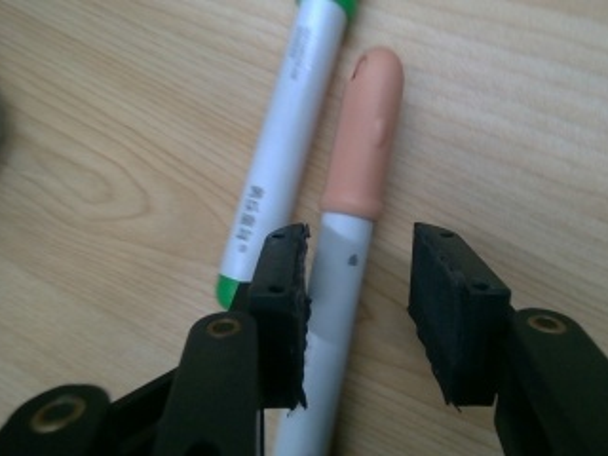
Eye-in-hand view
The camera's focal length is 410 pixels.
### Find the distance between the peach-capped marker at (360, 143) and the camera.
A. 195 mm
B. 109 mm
B

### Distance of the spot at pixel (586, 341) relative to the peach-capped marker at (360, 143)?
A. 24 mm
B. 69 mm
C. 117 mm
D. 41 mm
B

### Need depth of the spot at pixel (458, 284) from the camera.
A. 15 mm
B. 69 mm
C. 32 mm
B

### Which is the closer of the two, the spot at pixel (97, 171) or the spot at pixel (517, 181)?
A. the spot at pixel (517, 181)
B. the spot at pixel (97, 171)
A

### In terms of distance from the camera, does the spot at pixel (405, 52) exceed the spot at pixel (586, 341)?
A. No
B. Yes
B

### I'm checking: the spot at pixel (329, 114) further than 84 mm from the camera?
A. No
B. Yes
B

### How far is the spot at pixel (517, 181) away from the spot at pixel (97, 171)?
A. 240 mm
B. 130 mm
B

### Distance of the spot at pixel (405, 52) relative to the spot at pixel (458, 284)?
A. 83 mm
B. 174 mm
A

